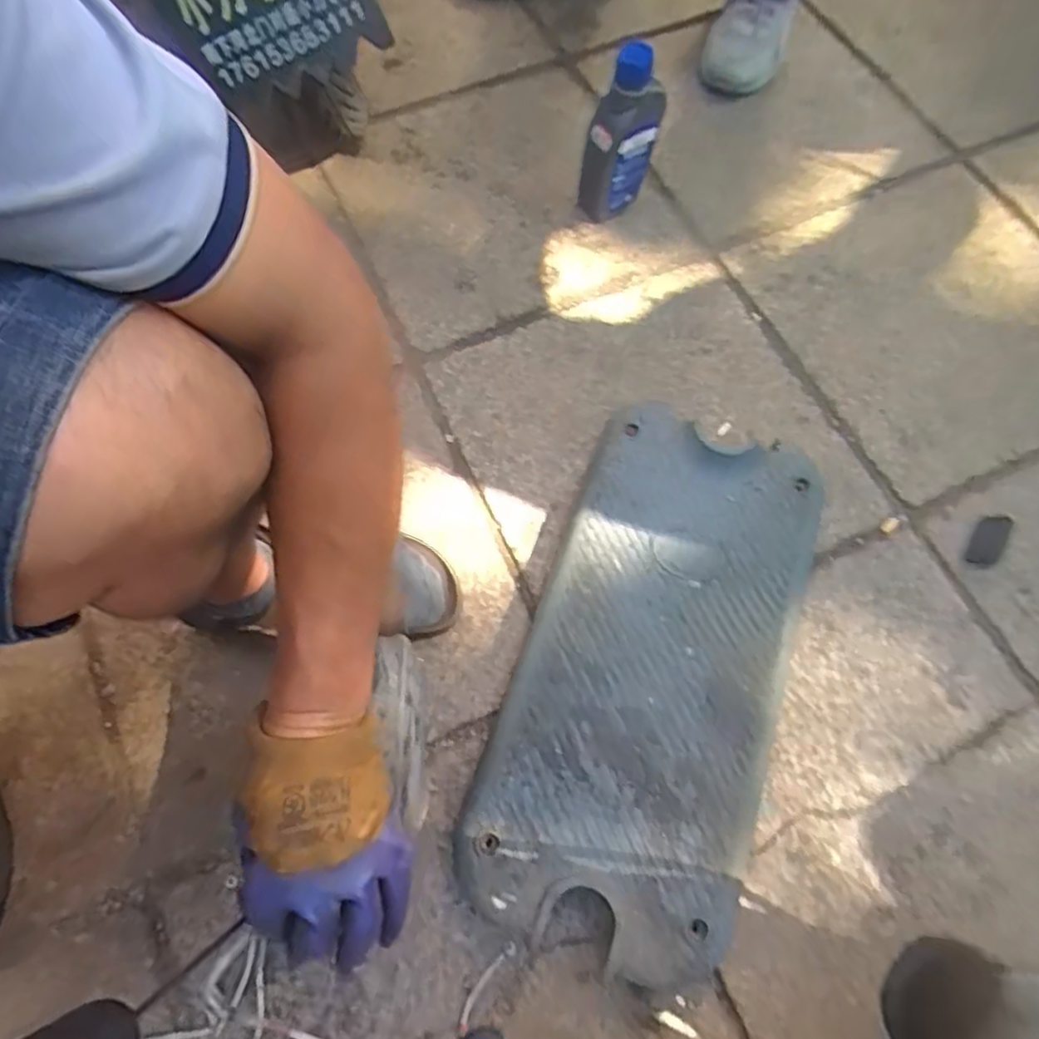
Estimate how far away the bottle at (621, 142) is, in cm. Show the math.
Endpoints: (648, 42), (594, 222)
True span ≈ 22.1 cm
Apparent span = √((648 - 594)² + (222 - 42)²) = 188 px
Focal length ≈ 670 px
Distance = focal length · true span / apparent span = 670 · 22.1 / 188 = 78.8 cm
